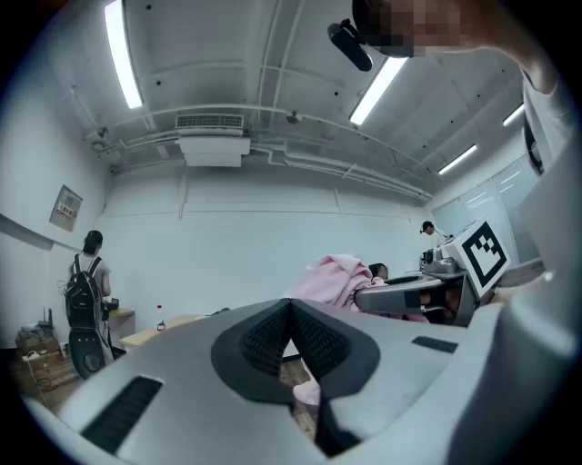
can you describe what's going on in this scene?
it's a fisheye view of a white-walled room with bright strip lights and pipes along the ceiling. a few people are around, including one on the left facing away with dark gear on their back and someone leaning in at the top right. grey and black gripper parts fill the foreground, and there's a cube with a black and white marker on the right.
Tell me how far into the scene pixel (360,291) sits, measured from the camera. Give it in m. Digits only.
0.14
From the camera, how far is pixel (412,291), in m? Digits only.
0.09
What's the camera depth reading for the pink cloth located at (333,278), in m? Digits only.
0.16
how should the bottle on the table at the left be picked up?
grip it around the sides, keeping it upright
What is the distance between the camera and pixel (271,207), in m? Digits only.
2.15
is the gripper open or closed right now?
it looks mostly closed, with the tips together
